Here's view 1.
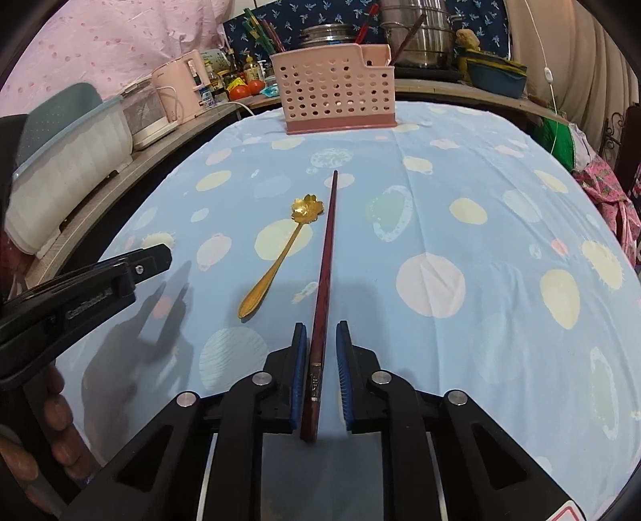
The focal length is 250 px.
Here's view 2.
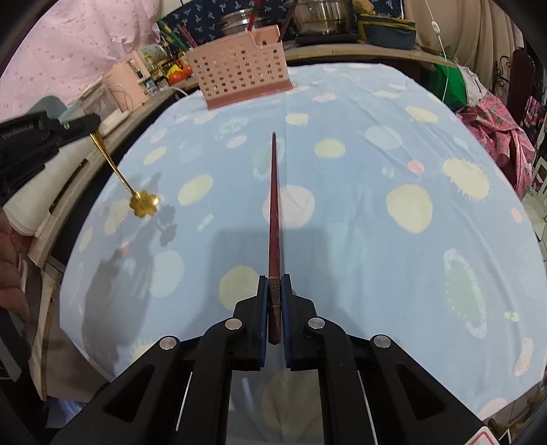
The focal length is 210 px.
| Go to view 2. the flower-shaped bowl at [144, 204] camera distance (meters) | 0.161 |
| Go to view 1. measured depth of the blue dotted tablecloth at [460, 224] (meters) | 0.172 |
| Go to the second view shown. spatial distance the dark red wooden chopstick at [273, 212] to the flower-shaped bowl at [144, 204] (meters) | 0.116 |
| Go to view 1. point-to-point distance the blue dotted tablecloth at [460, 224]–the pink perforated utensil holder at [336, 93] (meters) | 0.289 |
